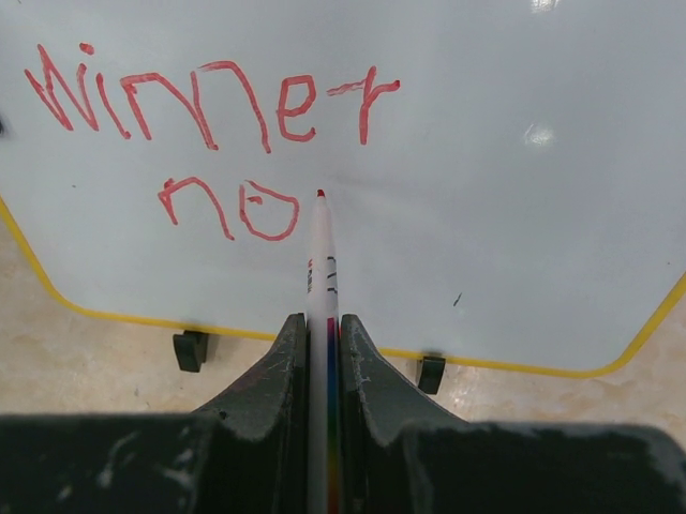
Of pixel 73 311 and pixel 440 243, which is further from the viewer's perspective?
pixel 73 311

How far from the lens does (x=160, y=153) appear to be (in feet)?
0.671

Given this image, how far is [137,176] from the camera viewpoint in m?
0.215

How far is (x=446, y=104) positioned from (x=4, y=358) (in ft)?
1.105

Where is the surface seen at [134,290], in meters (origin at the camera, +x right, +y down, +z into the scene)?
(-0.124, 0.020, 0.273)

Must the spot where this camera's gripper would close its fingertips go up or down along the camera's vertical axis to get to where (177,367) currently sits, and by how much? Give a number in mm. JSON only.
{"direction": "down", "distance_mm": 54}

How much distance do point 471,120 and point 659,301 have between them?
0.139 metres

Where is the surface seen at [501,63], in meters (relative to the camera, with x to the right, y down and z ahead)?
(0.055, -0.067, 0.161)

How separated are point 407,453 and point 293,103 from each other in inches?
6.59

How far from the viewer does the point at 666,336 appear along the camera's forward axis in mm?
301

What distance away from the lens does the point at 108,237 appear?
24.5 centimetres

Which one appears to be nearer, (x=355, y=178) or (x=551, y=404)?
(x=355, y=178)

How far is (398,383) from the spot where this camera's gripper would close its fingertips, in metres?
0.061

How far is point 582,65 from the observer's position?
6.22 inches

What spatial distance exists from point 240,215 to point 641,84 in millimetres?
170

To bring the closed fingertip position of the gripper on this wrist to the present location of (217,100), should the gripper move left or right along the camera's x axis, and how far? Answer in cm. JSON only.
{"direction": "left", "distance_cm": 4.6}

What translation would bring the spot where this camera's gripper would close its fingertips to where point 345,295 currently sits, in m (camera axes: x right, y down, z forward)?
(0.006, -0.001, 0.104)

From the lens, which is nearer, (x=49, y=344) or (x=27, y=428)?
(x=27, y=428)

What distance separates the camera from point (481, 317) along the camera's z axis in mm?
250

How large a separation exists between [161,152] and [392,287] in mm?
129

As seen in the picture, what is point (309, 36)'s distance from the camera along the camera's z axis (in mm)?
163

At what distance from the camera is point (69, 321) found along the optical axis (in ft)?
1.047

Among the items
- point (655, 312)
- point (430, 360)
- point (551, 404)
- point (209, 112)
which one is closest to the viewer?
point (209, 112)

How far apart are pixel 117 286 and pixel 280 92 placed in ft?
0.544

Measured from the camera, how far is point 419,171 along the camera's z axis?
19.5 cm

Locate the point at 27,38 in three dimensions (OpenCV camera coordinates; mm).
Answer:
(-121, -84, 175)

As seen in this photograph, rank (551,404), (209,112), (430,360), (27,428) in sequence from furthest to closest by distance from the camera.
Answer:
(551,404) > (430,360) > (209,112) > (27,428)
